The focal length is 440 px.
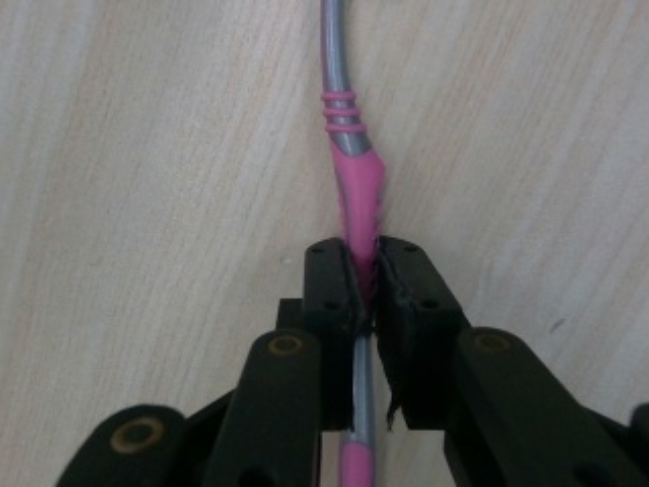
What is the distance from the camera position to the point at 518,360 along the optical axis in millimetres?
65

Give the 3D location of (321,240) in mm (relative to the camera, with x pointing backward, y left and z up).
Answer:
(-106, 1, 1)

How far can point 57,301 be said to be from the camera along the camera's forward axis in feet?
0.371

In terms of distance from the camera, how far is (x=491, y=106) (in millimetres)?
102

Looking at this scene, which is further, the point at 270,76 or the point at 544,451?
the point at 270,76

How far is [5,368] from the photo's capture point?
4.59 inches

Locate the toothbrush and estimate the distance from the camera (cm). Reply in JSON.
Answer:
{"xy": [357, 193], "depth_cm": 9.3}

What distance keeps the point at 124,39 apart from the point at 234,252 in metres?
0.056

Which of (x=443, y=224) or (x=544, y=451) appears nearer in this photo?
(x=544, y=451)

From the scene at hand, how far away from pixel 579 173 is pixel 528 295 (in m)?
0.032

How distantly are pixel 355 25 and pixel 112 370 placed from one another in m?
0.106

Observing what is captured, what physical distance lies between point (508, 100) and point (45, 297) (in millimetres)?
124

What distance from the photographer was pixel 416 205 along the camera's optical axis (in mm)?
106

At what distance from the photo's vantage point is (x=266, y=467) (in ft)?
0.160

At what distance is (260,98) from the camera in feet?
0.339

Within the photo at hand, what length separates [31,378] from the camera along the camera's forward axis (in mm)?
117

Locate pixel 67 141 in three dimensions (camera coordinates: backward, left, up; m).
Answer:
(-0.106, 0.062, 0.025)

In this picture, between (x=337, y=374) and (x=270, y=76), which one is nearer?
(x=337, y=374)
